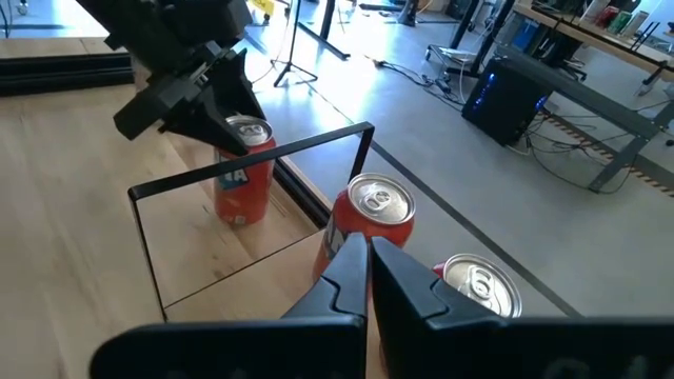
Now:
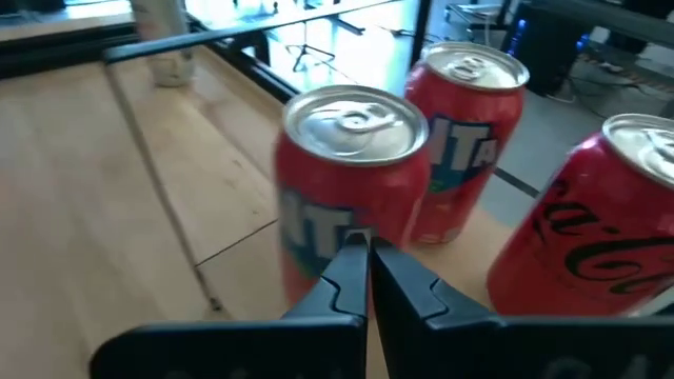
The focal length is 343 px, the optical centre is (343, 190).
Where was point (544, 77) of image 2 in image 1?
[505, 130]
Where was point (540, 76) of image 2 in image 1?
[501, 128]
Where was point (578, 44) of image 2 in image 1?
[537, 105]
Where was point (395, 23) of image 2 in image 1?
[379, 54]
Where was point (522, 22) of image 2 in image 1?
[492, 75]
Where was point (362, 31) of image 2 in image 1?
[347, 57]
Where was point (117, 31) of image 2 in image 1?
[113, 61]
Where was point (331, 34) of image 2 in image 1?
[316, 55]
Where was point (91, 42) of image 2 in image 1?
[86, 70]
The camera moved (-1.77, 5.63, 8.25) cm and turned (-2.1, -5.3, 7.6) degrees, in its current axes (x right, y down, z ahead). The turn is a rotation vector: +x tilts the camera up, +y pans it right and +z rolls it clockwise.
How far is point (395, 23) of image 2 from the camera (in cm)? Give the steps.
Same point in image 1: (379, 54)
Lens distortion: small
With the camera's turn undone = (379, 54) rotated by (2.1, 5.3, -7.6) degrees = (392, 32)
Shift in y = 32 - 23 = 9 px, too small to triangulate
Estimated depth: about 332.4 cm
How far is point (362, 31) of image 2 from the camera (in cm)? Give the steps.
Same point in image 1: (347, 57)
Lens distortion: small
With the camera's turn undone = (347, 57) rotated by (2.1, 5.3, -7.6) degrees = (360, 40)
Shift in y = 40 - 31 = 9 px, too small to triangulate
Estimated depth: about 312.8 cm
